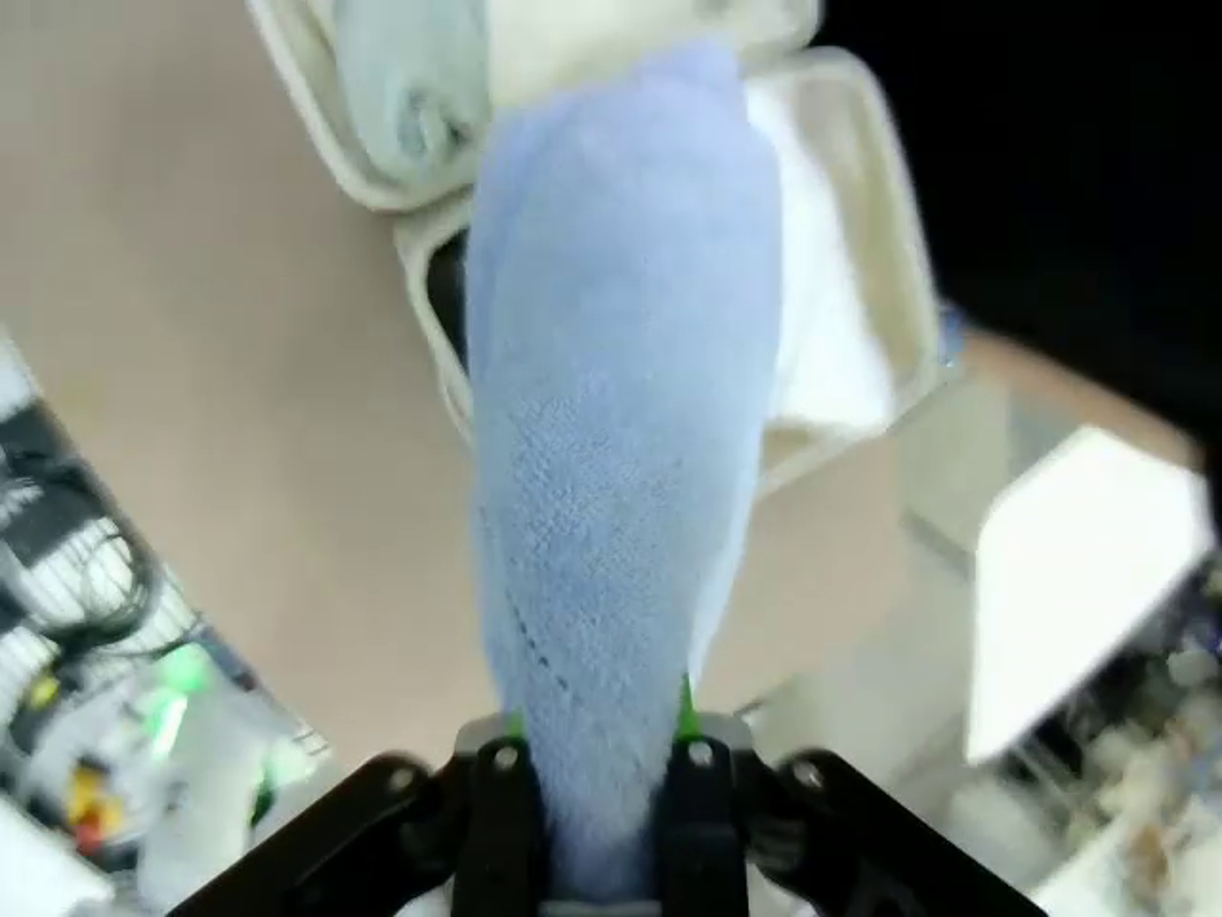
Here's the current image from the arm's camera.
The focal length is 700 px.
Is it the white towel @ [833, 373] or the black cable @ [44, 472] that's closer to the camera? The white towel.
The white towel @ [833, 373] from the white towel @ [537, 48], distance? About 278 millimeters.
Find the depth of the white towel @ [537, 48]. About 387 millimeters.
